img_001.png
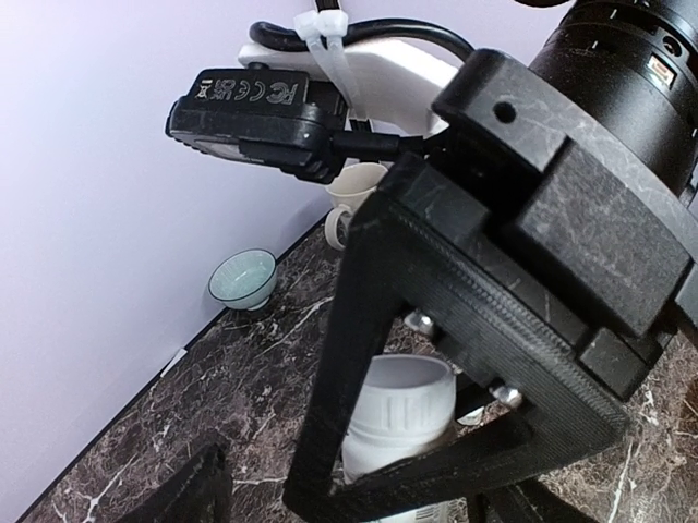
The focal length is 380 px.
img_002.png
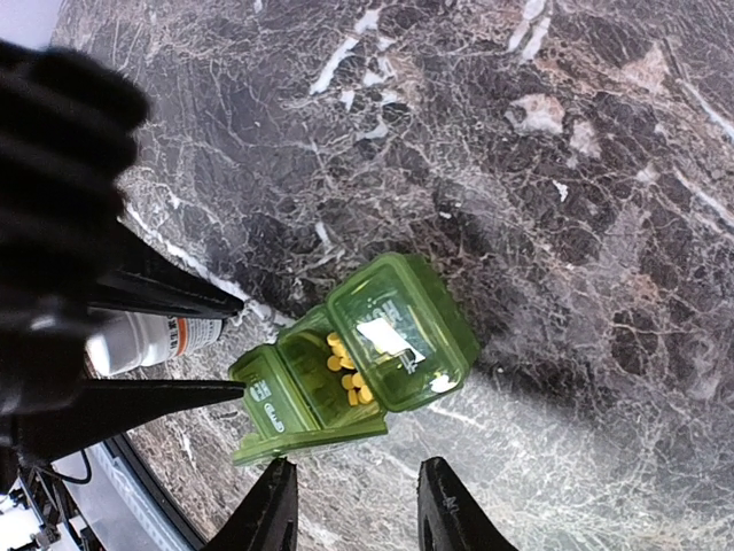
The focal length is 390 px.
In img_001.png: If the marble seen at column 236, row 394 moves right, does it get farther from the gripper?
No.
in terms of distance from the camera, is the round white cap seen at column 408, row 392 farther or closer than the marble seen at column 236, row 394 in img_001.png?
Closer.
